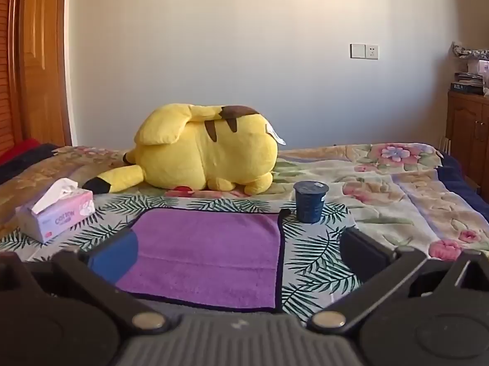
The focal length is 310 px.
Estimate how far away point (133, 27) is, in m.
1.715
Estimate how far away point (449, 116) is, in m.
1.572
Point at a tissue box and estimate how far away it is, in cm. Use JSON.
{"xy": [65, 213], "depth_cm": 51.4}
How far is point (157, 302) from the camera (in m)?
0.344
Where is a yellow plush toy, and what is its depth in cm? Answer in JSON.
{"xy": [198, 147], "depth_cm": 78.0}
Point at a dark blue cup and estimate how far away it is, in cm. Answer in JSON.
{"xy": [311, 192], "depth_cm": 55.4}
